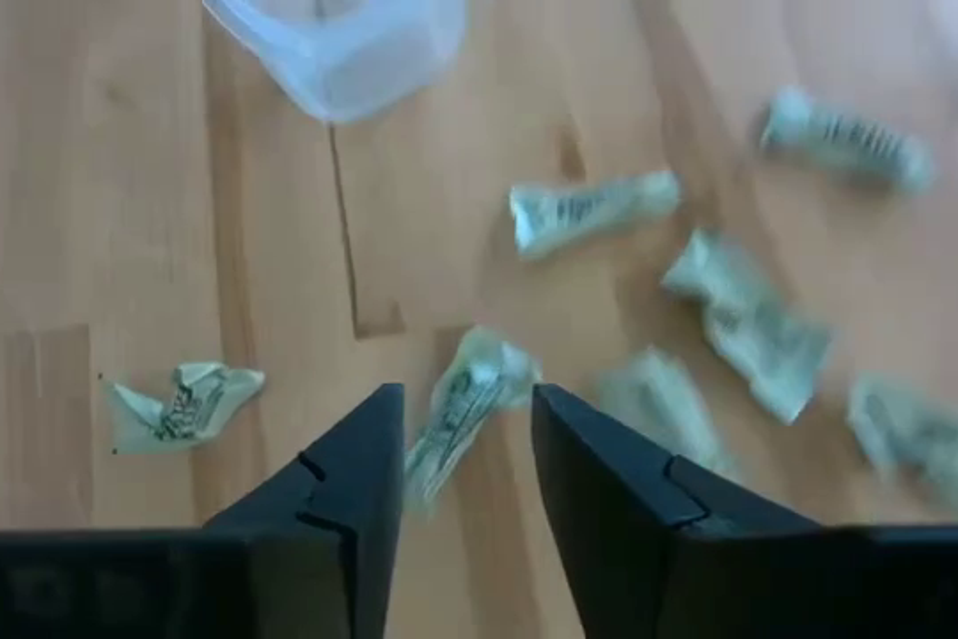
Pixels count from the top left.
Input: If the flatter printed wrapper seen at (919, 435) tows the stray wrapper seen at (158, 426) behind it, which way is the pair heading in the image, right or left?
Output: right
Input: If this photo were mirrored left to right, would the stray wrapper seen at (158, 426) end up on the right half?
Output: yes
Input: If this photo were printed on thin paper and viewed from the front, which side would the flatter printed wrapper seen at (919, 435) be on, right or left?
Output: right
